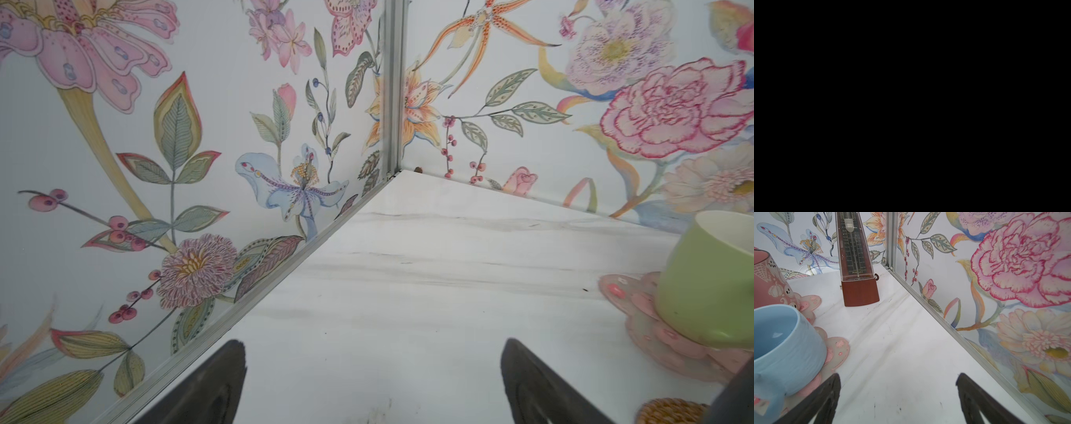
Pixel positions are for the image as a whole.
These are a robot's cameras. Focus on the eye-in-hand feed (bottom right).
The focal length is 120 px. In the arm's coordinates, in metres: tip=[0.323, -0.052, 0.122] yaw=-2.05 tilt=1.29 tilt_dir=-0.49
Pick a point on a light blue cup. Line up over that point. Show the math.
Light blue cup: pixel (805, 353)
Spot straight below the gripper: (892, 410)
Offset right in the image: about -0.122 m
Offset up in the image: about 0.049 m
Image right, in the arm's axes = (cos(yaw), sin(yaw)) = (cos(-2.05), sin(-2.05)) = (-0.461, -0.887)
Image up, in the arm's axes = (-sin(yaw), cos(yaw)) = (0.887, -0.461)
Move = offset right * image right + offset up * image up = -0.122 * (-0.461, -0.887) + 0.049 * (0.887, -0.461) = (0.100, 0.086) m
Target = tip + move = (0.323, -0.052) + (0.100, 0.086) = (0.423, 0.034) m
Distance to move = sqrt(0.100^2 + 0.086^2) = 0.132 m
Lined up to begin with (within 0.02 m)? 0.132 >= 0.02, so no
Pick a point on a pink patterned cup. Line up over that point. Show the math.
Pink patterned cup: pixel (768, 284)
Spot straight below the gripper: (892, 410)
Offset right in the image: about -0.225 m
Offset up in the image: about 0.150 m
Image right, in the arm's axes = (cos(yaw), sin(yaw)) = (cos(-2.05), sin(-2.05)) = (-0.461, -0.887)
Image up, in the arm's axes = (-sin(yaw), cos(yaw)) = (0.887, -0.461)
Move = offset right * image right + offset up * image up = -0.225 * (-0.461, -0.887) + 0.150 * (0.887, -0.461) = (0.237, 0.130) m
Target = tip + move = (0.323, -0.052) + (0.237, 0.130) = (0.560, 0.078) m
Distance to move = sqrt(0.237^2 + 0.130^2) = 0.270 m
Lined up to begin with (within 0.02 m)? 0.270 >= 0.02, so no
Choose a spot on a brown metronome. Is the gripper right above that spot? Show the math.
Brown metronome: pixel (859, 266)
Spot straight below the gripper: (892, 410)
Offset right in the image: about -0.085 m
Offset up in the image: about 0.233 m
Image right, in the arm's axes = (cos(yaw), sin(yaw)) = (cos(-2.05), sin(-2.05)) = (-0.461, -0.887)
Image up, in the arm's axes = (-sin(yaw), cos(yaw)) = (0.887, -0.461)
Move = offset right * image right + offset up * image up = -0.085 * (-0.461, -0.887) + 0.233 * (0.887, -0.461) = (0.246, -0.032) m
Target = tip + move = (0.323, -0.052) + (0.246, -0.032) = (0.569, -0.084) m
Distance to move = sqrt(0.246^2 + (-0.032)^2) = 0.248 m
Lined up (within 0.02 m)? 0.248 >= 0.02, so no
